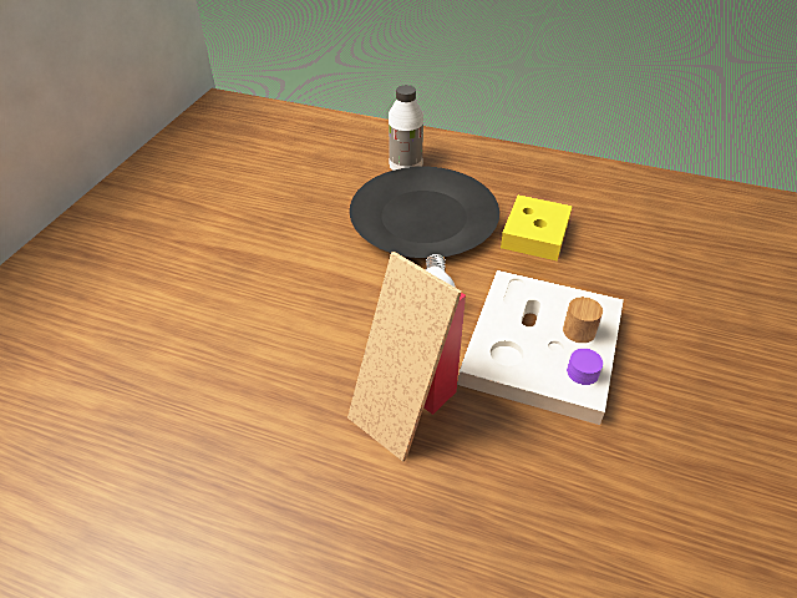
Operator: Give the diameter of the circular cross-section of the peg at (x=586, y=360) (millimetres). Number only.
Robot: 36
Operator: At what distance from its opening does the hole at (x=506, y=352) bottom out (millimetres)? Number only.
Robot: 10
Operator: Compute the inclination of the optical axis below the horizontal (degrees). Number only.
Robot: 45
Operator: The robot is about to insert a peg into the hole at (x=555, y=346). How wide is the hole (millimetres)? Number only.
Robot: 18
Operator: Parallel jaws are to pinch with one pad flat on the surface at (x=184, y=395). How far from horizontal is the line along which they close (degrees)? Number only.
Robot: 90
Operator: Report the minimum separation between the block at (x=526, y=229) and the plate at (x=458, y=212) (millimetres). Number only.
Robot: 14
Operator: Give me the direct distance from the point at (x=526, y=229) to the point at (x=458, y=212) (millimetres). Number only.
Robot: 116
